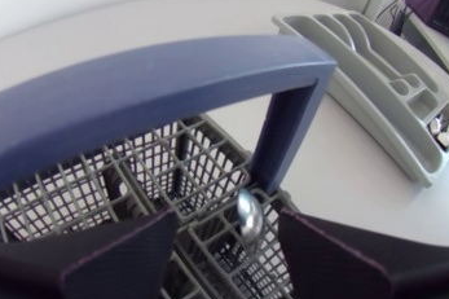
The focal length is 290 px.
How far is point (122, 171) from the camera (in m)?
0.151
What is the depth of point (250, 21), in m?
0.542
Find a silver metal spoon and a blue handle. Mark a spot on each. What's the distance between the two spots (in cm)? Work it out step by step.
Silver metal spoon: pixel (249, 210), depth ≈ 12.8 cm
Blue handle: pixel (119, 93), depth ≈ 4.9 cm
Gap in the image plane ≈ 4.8 cm
Depth gap = 12.8 − 4.9 = 7.9 cm
Total distance = √(gap in the image plane² + depth gap²) = √(4.8² + 7.9²) = 9.2 cm
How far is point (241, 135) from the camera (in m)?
0.343
